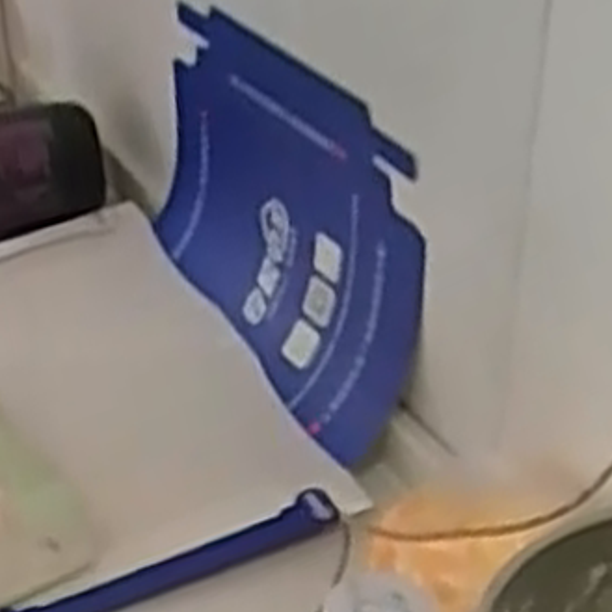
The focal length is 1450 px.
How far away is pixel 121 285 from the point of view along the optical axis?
123.1 centimetres

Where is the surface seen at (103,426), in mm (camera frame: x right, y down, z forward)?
(-156, 93, 1108)

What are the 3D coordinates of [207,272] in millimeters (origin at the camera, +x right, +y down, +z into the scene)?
(-82, -28, 1207)

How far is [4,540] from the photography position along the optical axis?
0.903 metres

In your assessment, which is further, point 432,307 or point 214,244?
point 214,244

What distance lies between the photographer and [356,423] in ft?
3.397

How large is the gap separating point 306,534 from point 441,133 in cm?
27.7

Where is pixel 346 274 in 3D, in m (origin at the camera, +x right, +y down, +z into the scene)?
(0.029, -0.022, 1.034)

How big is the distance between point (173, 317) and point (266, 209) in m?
0.134

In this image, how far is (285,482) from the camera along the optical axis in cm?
99.8

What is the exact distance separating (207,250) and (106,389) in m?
0.149

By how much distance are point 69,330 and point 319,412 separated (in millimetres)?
255

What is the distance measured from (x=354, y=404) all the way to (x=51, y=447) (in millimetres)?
240

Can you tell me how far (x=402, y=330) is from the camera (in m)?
1.000

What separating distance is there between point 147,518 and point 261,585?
122 millimetres

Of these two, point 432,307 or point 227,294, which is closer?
point 432,307

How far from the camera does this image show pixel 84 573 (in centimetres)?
93.5

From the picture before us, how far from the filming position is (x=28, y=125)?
1.250 metres

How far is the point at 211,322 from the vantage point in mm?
1163

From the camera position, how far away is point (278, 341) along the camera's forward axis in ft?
3.676
